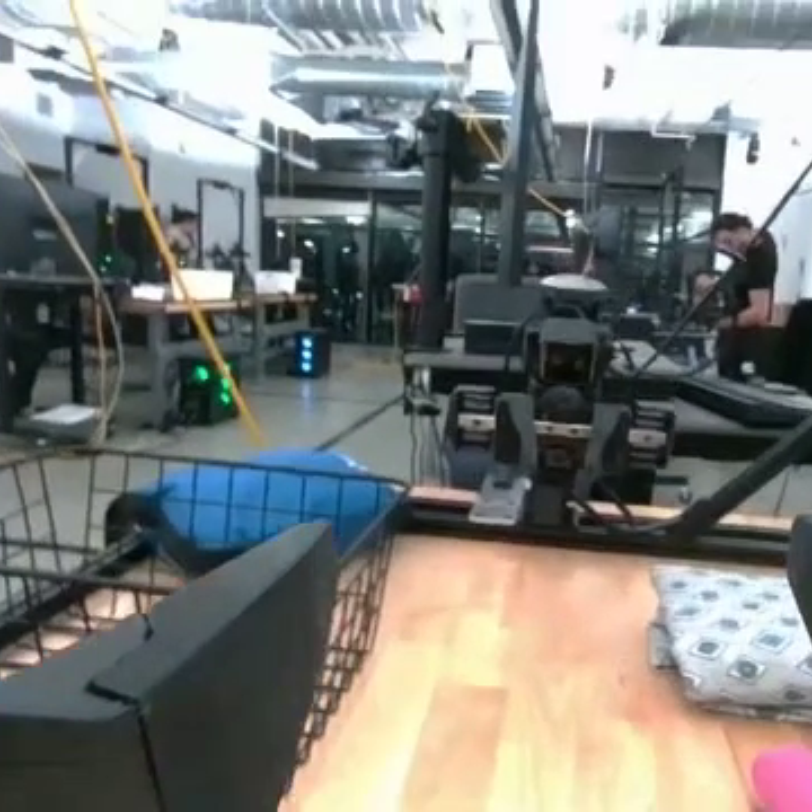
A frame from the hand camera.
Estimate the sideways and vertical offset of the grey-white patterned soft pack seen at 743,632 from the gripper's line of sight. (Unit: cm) 15.4 centimetres right, then 25.3 centimetres down
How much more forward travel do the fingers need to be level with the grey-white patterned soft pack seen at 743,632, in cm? 31.8 centimetres
